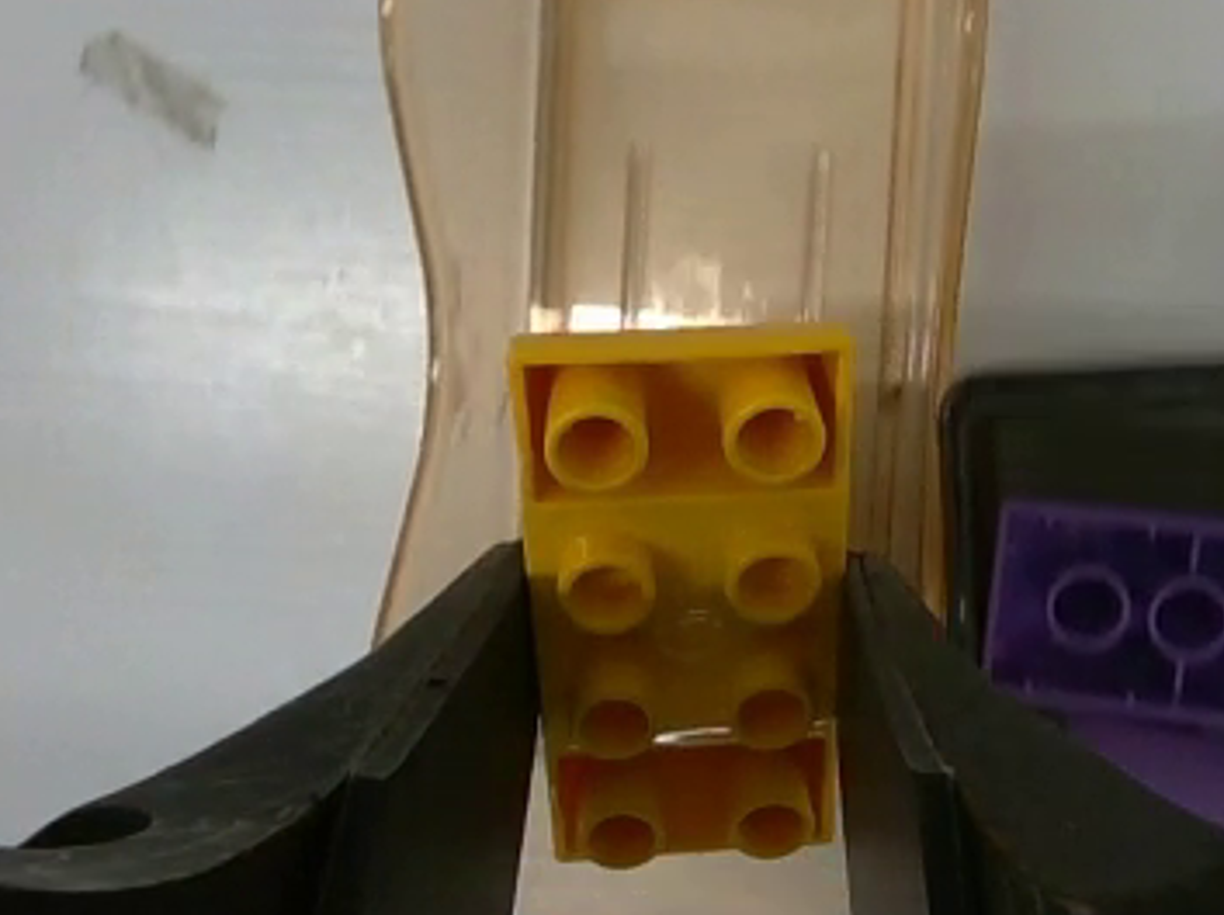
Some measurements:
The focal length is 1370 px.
<question>Teleop here, how wide is the yellow lego seen at column 684, row 455 so I can set the jaws? Use a full sentence.</question>
<answer>The yellow lego seen at column 684, row 455 is roughly 3.0 cm across.</answer>
<question>Work out which of the yellow lego seen at column 684, row 455 and the purple lego seen at column 1121, row 611 is closer to the camera. Use a full sentence.</question>
<answer>Weighing the yellow lego seen at column 684, row 455 against the purple lego seen at column 1121, row 611 for camera distance, the nearer is the yellow lego.</answer>
